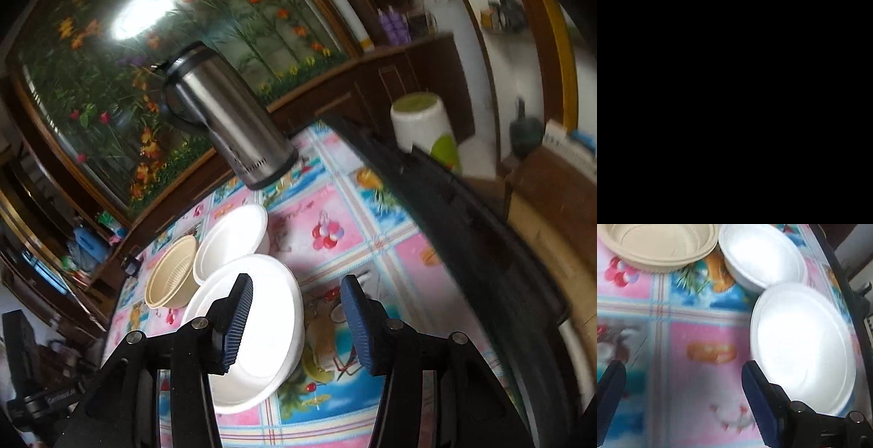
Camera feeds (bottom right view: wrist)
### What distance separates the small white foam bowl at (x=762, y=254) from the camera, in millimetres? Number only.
299

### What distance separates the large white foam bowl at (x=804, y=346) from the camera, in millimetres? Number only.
263

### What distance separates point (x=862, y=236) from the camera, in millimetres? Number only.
1274

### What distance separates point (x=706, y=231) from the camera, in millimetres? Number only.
239

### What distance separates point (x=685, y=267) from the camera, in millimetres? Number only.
248

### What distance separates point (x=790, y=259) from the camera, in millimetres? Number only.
289

